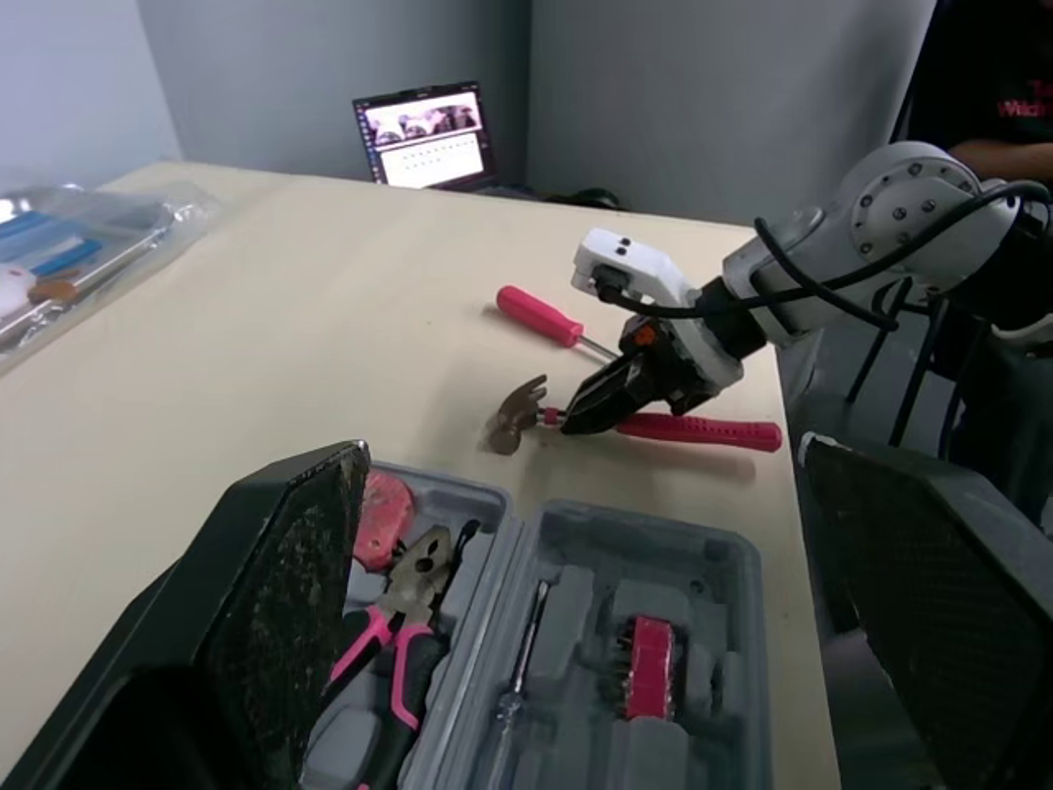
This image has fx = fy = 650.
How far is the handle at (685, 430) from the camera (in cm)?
38.6
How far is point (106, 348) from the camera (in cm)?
49.8
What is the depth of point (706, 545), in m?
0.326
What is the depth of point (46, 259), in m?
0.555
